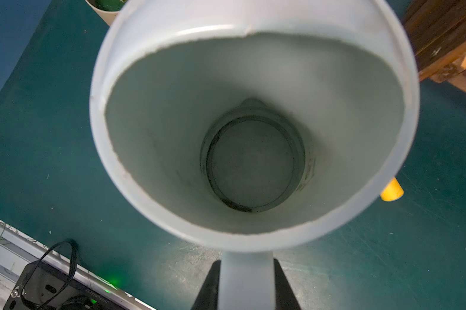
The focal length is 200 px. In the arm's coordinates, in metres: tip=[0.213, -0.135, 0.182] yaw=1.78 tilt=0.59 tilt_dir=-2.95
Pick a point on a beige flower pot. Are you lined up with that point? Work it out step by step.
Beige flower pot: pixel (108, 16)
Going straight down, the gripper lands at: (248, 254)
Error right in the image ~ -0.151 m
Error up in the image ~ 0.195 m
Image right, in the arm's axes = (cos(yaw), sin(yaw)) = (cos(1.78), sin(1.78)) = (-0.208, 0.978)
Image up, in the arm's axes = (-sin(yaw), cos(yaw)) = (-0.978, -0.208)
Move = error right * image right + error up * image up = -0.151 * (-0.208, 0.978) + 0.195 * (-0.978, -0.208) = (-0.159, -0.188) m
Target = tip + move = (0.213, -0.135) + (-0.159, -0.188) = (0.054, -0.323) m
Distance to move = sqrt((-0.159)**2 + (-0.188)**2) = 0.246 m
Lined up (within 0.02 m)? 0.246 >= 0.02, so no
